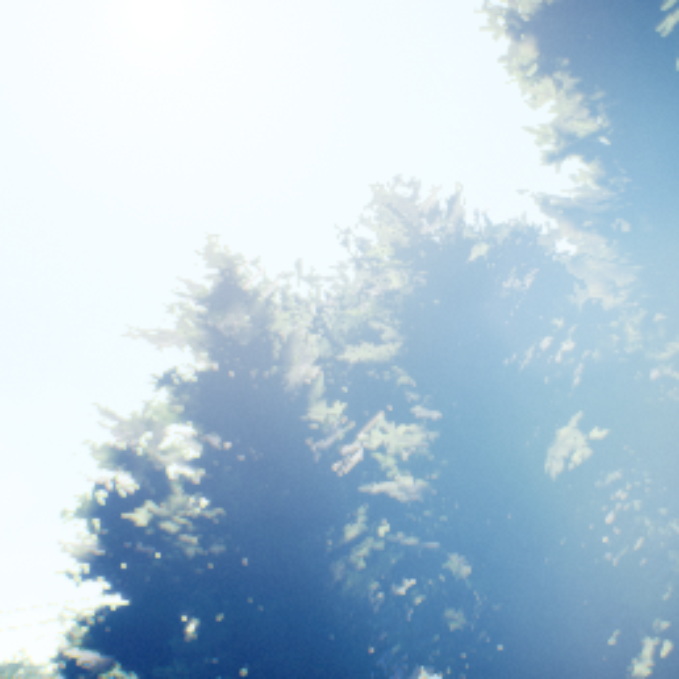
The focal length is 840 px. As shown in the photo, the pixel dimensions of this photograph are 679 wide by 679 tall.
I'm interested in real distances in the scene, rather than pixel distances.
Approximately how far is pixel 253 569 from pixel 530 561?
5.29m

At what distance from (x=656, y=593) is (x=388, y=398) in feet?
74.9

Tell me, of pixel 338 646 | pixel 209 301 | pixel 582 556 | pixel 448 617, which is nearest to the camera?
pixel 582 556

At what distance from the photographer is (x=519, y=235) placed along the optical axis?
1411 inches

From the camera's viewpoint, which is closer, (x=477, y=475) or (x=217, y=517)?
(x=477, y=475)

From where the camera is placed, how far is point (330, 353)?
37.1m

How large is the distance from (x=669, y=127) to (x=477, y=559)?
23.5ft

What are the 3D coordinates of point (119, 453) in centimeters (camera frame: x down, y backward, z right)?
(241, -2038, -473)

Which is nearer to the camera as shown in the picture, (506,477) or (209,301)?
(506,477)

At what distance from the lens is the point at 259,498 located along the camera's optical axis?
53.1 ft

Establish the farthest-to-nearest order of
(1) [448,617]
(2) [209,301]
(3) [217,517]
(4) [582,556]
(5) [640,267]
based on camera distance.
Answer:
(2) [209,301], (3) [217,517], (1) [448,617], (4) [582,556], (5) [640,267]

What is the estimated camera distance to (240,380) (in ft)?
57.4

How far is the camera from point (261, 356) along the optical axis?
706 inches

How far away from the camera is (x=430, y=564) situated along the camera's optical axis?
32816mm

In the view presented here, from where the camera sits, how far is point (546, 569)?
1176cm

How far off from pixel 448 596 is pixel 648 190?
6.39 meters

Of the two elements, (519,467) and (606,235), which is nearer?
(606,235)

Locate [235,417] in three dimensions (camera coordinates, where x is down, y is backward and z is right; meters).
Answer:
(1.39, -17.13, -1.88)

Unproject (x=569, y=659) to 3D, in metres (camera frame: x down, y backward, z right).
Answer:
(4.11, -11.20, 3.06)

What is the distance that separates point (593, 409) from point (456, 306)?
13.8ft

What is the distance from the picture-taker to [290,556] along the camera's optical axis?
1587 centimetres

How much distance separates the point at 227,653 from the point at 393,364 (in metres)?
5.87

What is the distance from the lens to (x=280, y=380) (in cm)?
1729
